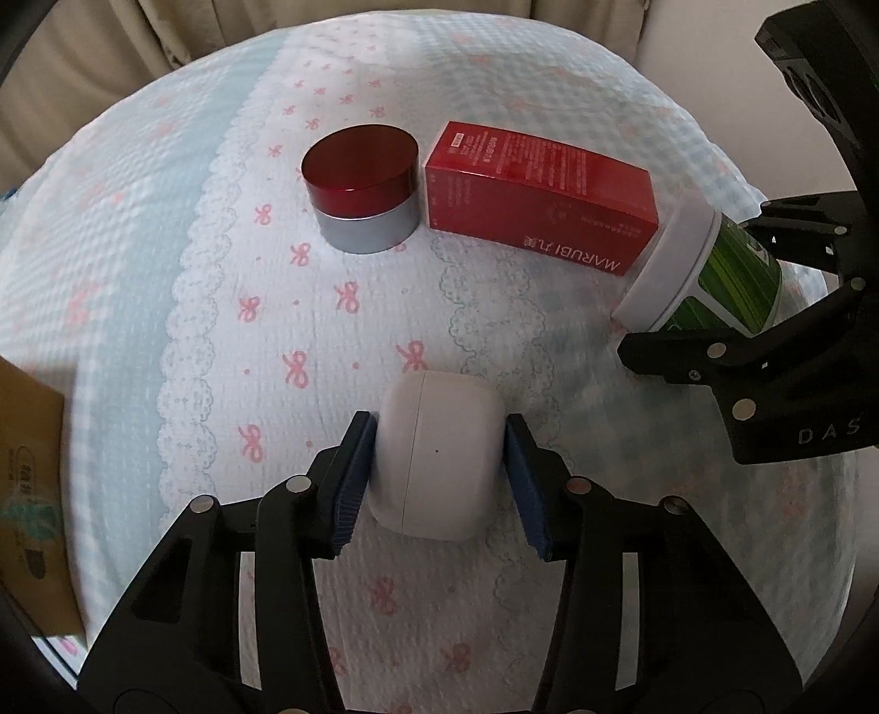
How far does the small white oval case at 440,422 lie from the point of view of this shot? Approximately 10.4 centimetres
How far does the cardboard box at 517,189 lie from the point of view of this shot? Approximately 12.9 centimetres
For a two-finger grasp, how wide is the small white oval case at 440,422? Approximately 4.1 centimetres
